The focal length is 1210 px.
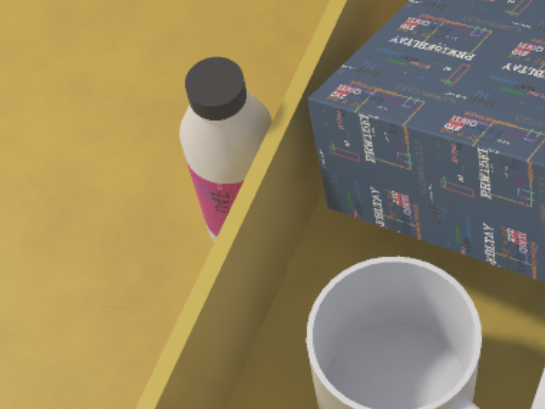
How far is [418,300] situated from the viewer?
65.2 cm

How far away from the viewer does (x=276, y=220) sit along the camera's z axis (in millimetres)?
658

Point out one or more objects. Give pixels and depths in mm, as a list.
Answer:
- bottle (220, 135): 623 mm
- mug (400, 365): 675 mm

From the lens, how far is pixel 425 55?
0.625 m

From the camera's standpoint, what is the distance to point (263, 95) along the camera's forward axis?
0.781m

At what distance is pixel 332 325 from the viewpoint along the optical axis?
25.51 inches
